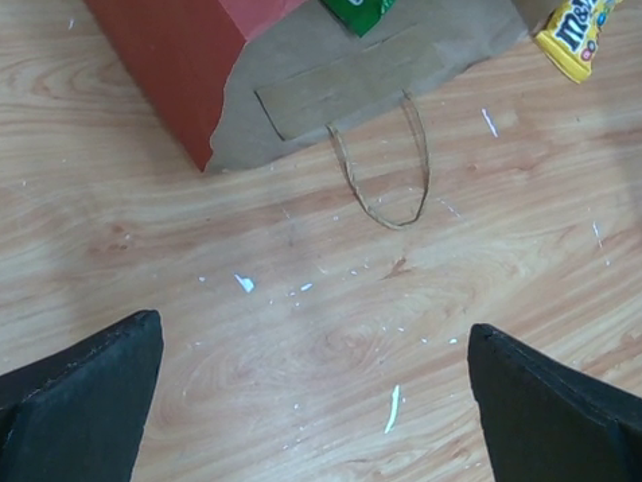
[INFO] the spot at (229, 479) depth (from camera): 315 mm
[INFO] sensor-to-spot at (253, 171) distance: 356 mm
[INFO] less depth (the spot at (625, 128) vs the spot at (408, 461)): the spot at (408, 461)
